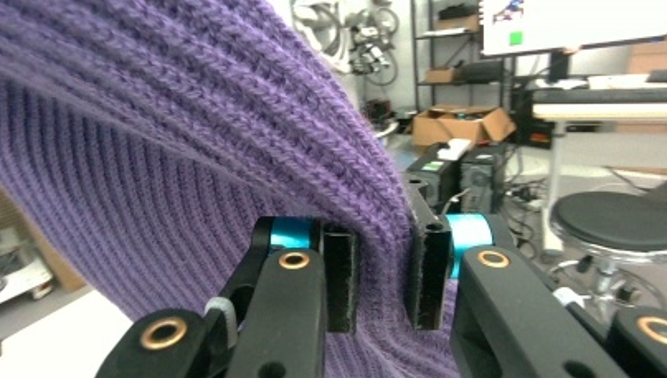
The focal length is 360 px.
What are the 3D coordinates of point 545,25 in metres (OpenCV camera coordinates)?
(0.809, -0.624, 1.360)

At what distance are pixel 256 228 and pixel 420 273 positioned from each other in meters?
0.04

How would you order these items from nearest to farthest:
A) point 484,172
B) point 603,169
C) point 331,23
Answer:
point 484,172
point 603,169
point 331,23

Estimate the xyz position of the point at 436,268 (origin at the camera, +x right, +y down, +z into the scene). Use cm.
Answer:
(2.5, 1.9, 8.7)

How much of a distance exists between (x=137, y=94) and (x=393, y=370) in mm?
115

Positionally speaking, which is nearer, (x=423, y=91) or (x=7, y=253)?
(x=7, y=253)

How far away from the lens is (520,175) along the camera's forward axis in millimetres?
2165

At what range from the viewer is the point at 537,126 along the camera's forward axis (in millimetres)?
2524

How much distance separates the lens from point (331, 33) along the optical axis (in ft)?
9.25

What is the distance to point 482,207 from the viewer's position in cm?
171.9

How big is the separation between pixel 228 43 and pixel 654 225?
1190mm

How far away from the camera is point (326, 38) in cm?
284.7

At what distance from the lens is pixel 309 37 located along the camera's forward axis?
2702 millimetres

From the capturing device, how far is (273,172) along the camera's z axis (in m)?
0.08

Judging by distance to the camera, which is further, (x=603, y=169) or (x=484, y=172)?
(x=603, y=169)

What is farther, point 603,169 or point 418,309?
point 603,169

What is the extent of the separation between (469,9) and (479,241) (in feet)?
10.31

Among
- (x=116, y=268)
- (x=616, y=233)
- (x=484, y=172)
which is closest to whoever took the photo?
(x=116, y=268)

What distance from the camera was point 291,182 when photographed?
0.270 ft

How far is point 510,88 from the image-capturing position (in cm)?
265.5

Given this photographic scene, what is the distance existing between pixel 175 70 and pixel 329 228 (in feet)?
0.16

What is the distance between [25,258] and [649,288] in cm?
261.4

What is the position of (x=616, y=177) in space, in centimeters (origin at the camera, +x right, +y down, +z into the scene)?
(162.2, -6.6, 203.9)
